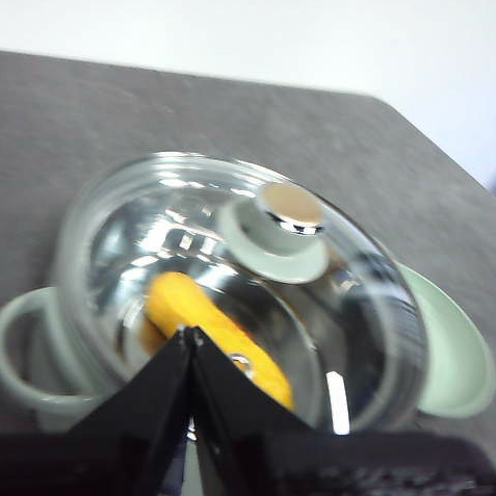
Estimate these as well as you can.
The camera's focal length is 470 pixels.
range to the lid at (287, 266) from gripper tips (cm) = 14.6
